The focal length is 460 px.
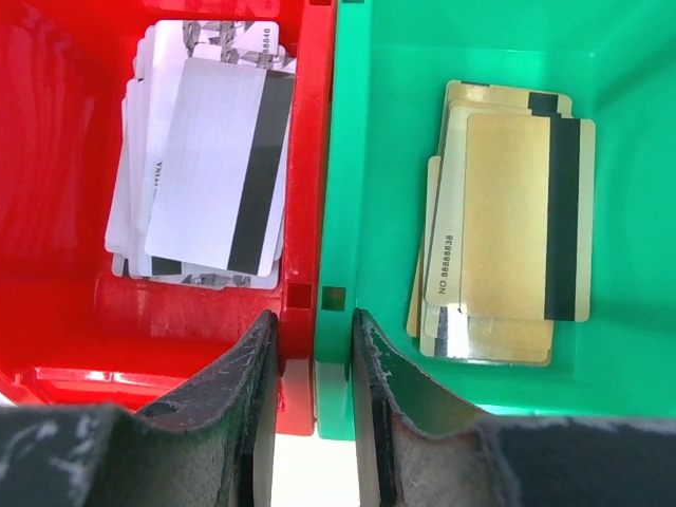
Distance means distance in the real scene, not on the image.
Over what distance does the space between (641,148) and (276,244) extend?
0.142 metres

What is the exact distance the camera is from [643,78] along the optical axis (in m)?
0.169

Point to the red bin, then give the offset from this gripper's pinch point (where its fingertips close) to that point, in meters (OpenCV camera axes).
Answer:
[10, 265], offset (-0.108, -0.017, 0.006)

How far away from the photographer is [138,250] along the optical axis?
0.627 ft

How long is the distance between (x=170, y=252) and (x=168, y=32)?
3.74 inches

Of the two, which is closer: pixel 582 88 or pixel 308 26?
pixel 308 26

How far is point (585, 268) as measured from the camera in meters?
0.192

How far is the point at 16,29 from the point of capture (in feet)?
0.503

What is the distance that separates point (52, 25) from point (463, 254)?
0.595 ft

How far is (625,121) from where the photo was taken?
17.8cm

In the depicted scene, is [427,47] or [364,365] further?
[427,47]

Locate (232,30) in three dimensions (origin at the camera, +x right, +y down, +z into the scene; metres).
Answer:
(-0.045, -0.095, 0.192)

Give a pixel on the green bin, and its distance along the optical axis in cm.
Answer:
[665,318], 14.9 cm

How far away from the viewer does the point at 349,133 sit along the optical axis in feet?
0.425

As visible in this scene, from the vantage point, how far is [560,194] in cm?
19.4

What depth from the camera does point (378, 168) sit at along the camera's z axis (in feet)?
0.677

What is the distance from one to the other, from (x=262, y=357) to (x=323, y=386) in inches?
1.48

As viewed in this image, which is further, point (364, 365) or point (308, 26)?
point (308, 26)

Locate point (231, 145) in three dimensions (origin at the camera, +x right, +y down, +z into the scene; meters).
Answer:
(-0.044, -0.045, 0.189)
